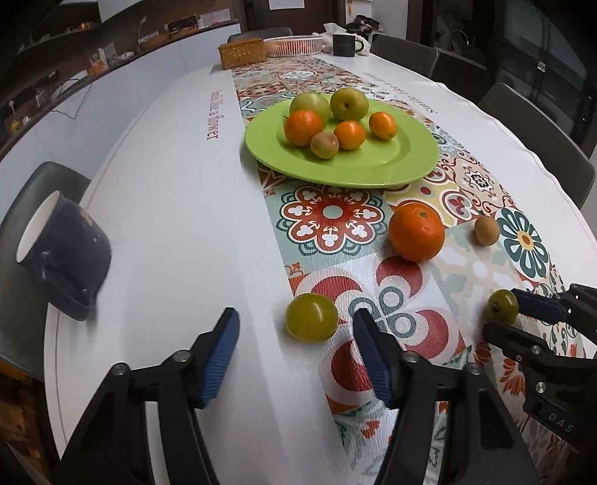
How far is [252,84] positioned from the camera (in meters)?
0.401

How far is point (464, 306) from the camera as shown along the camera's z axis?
0.128 m

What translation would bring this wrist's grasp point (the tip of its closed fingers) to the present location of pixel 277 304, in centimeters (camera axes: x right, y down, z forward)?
(-1.1, -0.2, 1.1)

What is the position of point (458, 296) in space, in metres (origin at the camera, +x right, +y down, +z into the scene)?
(0.116, 0.031, 0.132)

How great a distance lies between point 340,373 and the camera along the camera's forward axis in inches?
4.59

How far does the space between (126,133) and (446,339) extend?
635mm

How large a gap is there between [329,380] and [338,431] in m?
0.032

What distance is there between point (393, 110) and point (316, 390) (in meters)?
0.328

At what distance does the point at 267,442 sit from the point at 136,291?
148mm

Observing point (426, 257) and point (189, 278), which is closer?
point (426, 257)

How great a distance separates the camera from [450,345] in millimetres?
116

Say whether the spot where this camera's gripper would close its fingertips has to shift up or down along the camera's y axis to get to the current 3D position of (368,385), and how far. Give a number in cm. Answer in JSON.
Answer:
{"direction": "down", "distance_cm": 4.0}

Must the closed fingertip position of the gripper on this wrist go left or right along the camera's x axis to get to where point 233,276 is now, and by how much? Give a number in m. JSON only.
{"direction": "left", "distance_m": 0.043}

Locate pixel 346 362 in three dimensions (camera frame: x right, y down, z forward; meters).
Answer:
(0.029, 0.063, 0.120)

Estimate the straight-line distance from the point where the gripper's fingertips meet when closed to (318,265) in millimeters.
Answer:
39

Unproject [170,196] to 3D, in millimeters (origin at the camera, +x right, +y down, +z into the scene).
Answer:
(-131, -59, 208)

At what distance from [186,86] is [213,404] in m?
0.791

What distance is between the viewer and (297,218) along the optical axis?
0.584 ft

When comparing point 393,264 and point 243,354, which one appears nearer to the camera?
point 243,354

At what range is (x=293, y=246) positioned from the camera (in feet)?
0.538

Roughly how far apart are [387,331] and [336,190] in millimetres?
124

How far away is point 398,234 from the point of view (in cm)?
13.7

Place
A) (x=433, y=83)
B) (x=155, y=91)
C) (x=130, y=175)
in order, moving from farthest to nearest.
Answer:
(x=155, y=91)
(x=433, y=83)
(x=130, y=175)

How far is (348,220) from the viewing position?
0.567 feet

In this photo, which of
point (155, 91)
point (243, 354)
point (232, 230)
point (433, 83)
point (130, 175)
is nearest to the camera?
point (243, 354)

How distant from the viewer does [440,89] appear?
0.404m
